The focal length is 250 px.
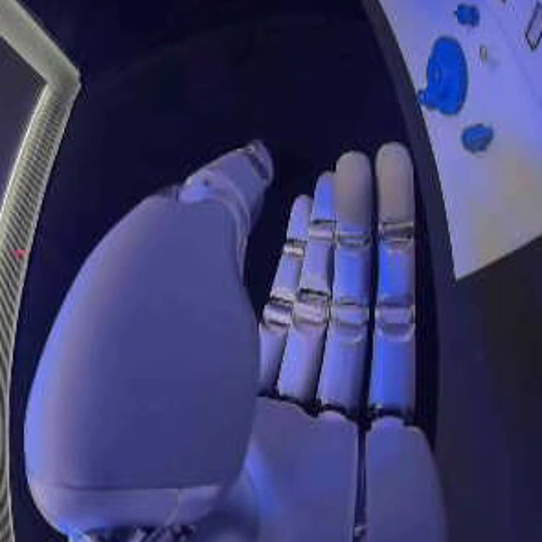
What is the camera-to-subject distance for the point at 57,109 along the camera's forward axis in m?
1.091

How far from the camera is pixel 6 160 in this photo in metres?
0.802

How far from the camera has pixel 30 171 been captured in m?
0.954

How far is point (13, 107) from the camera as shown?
793 millimetres

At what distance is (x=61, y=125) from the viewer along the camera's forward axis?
1128mm

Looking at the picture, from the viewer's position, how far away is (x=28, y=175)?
3.104 feet

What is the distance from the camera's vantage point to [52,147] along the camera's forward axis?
1082 millimetres

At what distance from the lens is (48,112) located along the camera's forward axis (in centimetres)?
102.7

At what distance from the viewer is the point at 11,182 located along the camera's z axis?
0.849 metres
